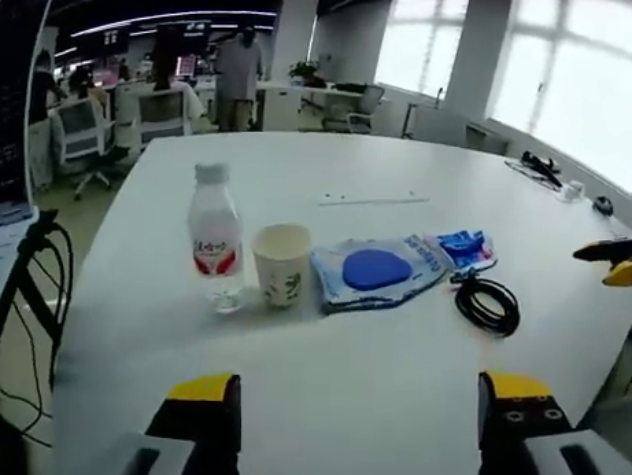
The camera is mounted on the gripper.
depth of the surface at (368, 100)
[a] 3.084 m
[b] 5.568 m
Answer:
[a] 3.084 m
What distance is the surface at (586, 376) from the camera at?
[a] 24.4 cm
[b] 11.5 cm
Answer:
[a] 24.4 cm
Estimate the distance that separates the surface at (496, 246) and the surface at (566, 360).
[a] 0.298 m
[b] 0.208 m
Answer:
[a] 0.298 m
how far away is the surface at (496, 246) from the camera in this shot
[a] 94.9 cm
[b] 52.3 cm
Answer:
[b] 52.3 cm
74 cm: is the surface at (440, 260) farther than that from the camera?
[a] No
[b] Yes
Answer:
[a] No
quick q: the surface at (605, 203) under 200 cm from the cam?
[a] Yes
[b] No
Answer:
[a] Yes
